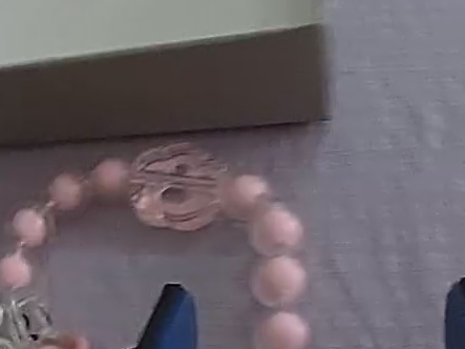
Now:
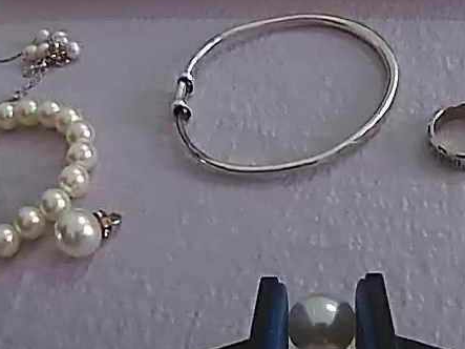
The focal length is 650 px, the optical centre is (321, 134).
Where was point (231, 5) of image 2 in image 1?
out of view
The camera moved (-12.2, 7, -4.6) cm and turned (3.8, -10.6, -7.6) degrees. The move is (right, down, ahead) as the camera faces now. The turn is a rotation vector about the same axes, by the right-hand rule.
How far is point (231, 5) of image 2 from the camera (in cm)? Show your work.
Match in image 1: out of view, so can't triangulate
Depth ≈ 24.1 cm
